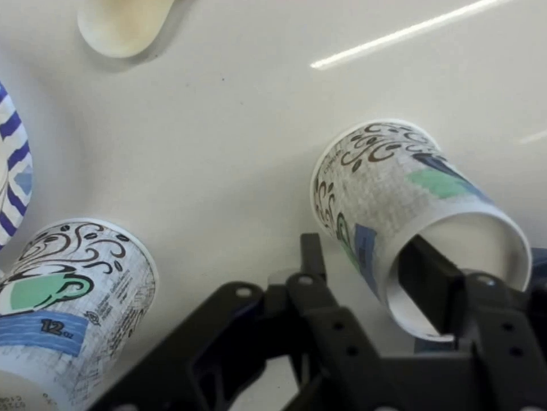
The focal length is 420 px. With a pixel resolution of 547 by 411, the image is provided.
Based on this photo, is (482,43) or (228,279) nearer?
(482,43)

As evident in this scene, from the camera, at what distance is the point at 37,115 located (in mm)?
242

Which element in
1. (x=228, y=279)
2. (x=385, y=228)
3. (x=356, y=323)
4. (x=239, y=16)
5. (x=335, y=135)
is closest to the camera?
(x=356, y=323)

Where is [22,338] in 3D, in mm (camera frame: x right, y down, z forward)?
(-109, 57, 185)

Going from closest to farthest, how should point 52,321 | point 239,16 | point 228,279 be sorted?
point 52,321
point 239,16
point 228,279

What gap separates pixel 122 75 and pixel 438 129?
0.19 metres

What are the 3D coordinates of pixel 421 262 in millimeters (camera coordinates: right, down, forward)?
(54, 21, 149)

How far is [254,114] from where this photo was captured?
24.7 cm

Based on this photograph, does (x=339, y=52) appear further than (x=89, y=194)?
No

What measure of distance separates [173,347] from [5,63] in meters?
0.21

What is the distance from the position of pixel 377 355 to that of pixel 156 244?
0.21 meters

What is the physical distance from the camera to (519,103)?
9.90 inches

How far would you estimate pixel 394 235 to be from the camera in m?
0.16

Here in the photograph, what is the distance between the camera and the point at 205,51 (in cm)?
23.3

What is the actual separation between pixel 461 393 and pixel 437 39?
0.686ft

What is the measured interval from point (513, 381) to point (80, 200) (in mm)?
251

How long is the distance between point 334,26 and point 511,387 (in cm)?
20.5

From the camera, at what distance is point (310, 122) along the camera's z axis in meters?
0.25

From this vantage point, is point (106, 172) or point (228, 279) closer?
point (106, 172)

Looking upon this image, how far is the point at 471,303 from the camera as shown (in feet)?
0.35

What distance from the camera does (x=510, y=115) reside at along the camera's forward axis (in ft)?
0.83

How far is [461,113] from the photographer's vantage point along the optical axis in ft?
0.83

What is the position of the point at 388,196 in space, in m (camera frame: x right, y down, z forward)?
(0.050, -0.004, 0.178)
